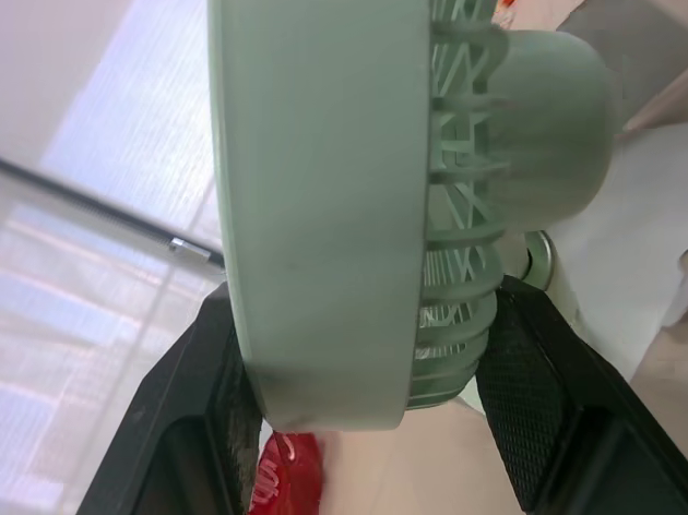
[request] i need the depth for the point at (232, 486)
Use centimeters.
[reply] About 6.4 centimeters
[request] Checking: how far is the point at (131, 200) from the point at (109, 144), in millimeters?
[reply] About 108 millimeters
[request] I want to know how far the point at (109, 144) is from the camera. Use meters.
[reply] About 0.788 meters
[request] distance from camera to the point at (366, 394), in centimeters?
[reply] About 6.8 centimeters
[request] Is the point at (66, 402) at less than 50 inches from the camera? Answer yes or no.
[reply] Yes
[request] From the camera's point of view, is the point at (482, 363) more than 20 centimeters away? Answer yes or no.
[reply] No
